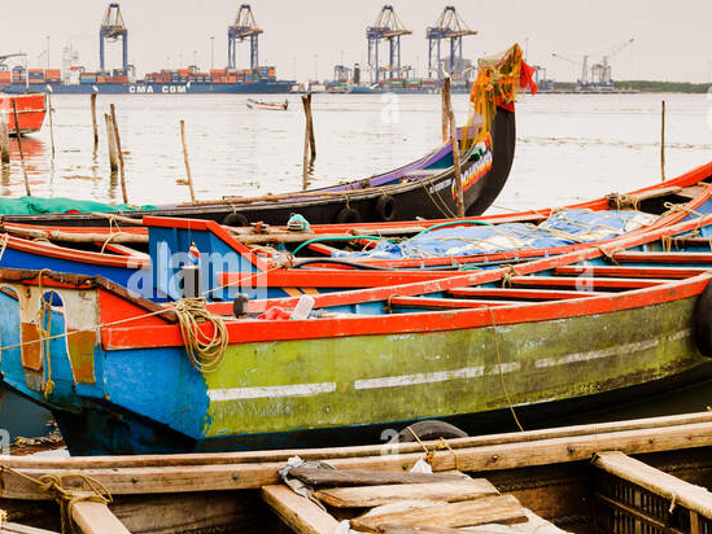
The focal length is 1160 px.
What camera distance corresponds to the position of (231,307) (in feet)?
28.8

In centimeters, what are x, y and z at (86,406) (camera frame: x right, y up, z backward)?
(-186, -96, -782)

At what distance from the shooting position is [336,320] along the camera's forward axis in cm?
828

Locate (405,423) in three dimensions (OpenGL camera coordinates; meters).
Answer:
(0.36, -1.18, -8.76)

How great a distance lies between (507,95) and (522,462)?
482 inches

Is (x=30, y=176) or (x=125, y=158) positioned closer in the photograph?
(x=30, y=176)

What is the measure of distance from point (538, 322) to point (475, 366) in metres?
0.69

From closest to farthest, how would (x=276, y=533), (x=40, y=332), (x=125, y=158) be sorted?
1. (x=276, y=533)
2. (x=40, y=332)
3. (x=125, y=158)

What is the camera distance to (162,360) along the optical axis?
7.68 m

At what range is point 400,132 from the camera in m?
77.5

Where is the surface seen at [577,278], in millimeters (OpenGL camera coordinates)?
(1923, -109, -10548)

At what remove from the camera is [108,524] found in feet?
15.6

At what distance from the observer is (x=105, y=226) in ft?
45.5

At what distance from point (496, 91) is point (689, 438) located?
11.7 meters

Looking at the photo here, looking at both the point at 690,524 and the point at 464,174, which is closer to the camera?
the point at 690,524

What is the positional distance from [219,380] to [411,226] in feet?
22.8

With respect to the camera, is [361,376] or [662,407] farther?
[662,407]

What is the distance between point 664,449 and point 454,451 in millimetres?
1272

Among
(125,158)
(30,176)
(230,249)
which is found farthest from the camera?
(125,158)

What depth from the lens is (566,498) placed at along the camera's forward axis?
6391 mm

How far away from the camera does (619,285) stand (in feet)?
35.2

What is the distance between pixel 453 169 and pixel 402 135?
56.2 meters

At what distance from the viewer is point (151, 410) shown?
7747 mm
